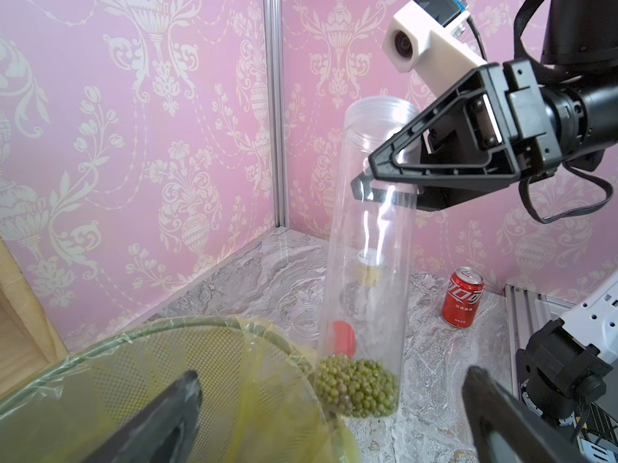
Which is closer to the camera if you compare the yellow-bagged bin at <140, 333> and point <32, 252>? the yellow-bagged bin at <140, 333>
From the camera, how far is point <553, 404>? 374 mm
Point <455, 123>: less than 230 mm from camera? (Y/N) Y
